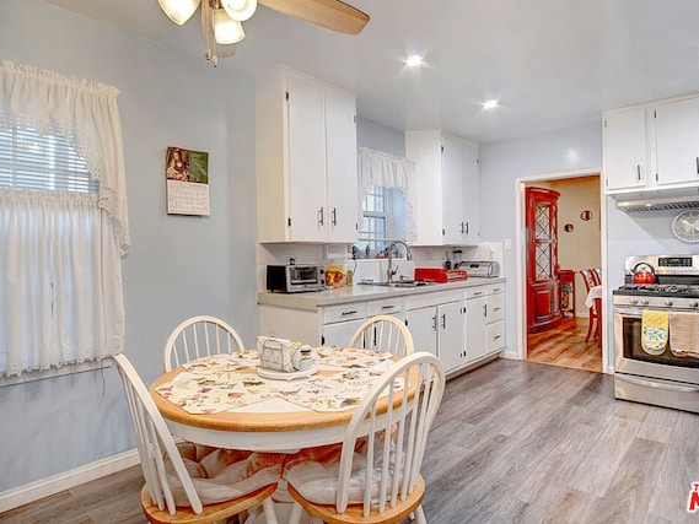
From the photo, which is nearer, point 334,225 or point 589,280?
point 334,225

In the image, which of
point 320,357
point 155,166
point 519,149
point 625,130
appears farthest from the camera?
point 519,149

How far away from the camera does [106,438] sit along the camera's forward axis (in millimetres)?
2391

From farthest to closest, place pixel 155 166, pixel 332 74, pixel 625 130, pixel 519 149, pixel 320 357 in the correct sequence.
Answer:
pixel 519 149, pixel 625 130, pixel 332 74, pixel 155 166, pixel 320 357

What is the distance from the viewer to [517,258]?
4.72 metres

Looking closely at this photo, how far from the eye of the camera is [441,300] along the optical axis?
3806 millimetres

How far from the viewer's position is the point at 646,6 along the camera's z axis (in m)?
2.23

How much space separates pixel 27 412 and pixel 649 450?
3.44 metres

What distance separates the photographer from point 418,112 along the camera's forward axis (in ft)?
12.7

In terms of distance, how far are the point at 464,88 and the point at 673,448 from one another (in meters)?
2.82

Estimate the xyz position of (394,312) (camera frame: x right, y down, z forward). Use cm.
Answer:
(35, 39, 330)

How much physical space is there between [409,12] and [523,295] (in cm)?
339

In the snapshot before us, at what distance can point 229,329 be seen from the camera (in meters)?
2.30

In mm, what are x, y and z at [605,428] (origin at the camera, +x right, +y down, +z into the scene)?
(1730, 1130, 2875)

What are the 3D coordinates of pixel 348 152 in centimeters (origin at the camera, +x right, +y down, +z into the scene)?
(-1, -88, 343)

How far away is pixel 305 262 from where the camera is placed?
3488 mm

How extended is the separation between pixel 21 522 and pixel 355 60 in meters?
3.09

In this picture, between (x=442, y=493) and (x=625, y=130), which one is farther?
(x=625, y=130)

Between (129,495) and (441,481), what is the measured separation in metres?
1.60

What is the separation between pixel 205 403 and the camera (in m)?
1.41

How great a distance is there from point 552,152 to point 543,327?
2814mm

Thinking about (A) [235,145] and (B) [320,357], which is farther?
(A) [235,145]

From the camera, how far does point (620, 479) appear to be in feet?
7.34
